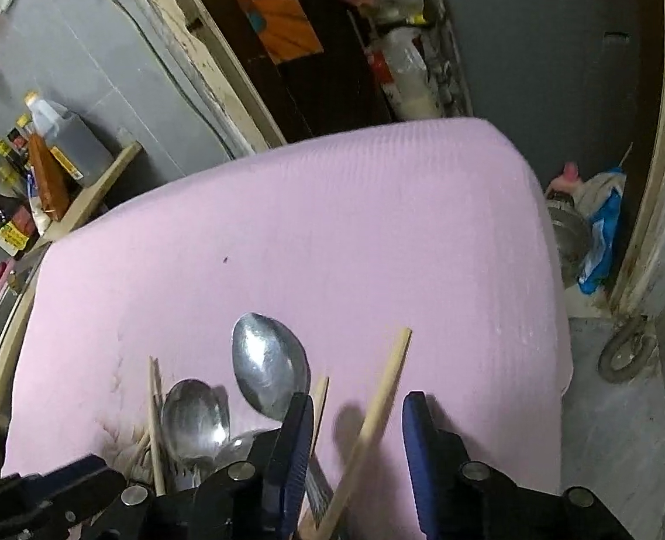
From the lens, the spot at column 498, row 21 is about 58.7cm away.
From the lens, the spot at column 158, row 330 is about 20.8cm away.
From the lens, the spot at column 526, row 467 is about 8.7cm away.
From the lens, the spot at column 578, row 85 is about 64.2cm away.
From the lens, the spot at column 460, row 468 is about 7.1cm away.
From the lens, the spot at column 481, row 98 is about 76.2cm away.
